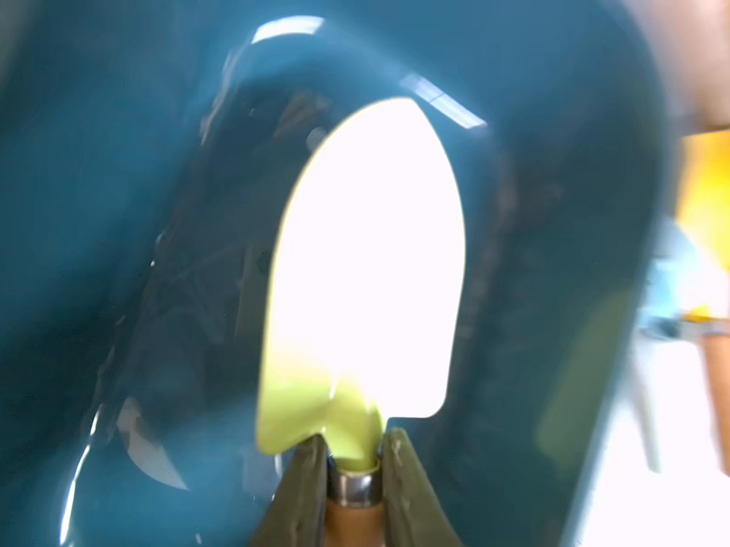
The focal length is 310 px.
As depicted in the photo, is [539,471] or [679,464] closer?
[539,471]

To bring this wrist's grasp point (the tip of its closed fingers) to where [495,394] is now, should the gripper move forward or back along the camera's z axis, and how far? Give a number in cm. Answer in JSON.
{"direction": "forward", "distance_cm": 3.1}

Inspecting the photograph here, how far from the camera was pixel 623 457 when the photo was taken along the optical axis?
196mm

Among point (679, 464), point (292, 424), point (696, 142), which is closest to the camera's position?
point (292, 424)

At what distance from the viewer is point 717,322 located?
0.622ft

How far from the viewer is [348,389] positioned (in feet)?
0.282

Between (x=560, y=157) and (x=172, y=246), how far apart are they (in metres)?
0.159

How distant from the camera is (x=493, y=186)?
5.93 inches

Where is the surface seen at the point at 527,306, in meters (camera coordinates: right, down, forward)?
(0.065, 0.012, 0.126)

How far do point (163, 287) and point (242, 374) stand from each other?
0.147 feet

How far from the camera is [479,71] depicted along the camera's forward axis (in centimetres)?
13.0

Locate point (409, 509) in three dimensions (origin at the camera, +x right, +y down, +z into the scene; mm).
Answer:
(9, 45, 63)

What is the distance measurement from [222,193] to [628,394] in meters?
0.253

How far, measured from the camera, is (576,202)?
0.121m

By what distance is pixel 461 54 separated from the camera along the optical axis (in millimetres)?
127

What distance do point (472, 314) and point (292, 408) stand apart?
0.097 meters

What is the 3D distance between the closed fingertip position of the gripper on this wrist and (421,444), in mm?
62

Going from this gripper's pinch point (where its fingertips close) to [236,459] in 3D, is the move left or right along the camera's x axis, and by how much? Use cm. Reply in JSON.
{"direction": "left", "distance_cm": 5.1}

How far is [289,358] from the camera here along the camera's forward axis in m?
0.082

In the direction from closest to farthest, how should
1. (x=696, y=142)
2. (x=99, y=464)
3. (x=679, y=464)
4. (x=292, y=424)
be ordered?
(x=292, y=424) < (x=99, y=464) < (x=696, y=142) < (x=679, y=464)

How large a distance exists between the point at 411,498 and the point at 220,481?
0.323 ft

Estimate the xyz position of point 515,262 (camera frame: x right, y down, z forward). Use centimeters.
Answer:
(6.6, -0.4, 13.7)

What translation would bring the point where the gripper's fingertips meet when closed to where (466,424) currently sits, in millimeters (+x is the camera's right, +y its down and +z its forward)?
(47, 11, 38)

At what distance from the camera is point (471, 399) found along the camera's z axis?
13.5cm

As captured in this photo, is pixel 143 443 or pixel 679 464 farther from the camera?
pixel 679 464

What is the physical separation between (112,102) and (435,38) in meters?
0.116

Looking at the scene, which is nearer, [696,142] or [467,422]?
[467,422]
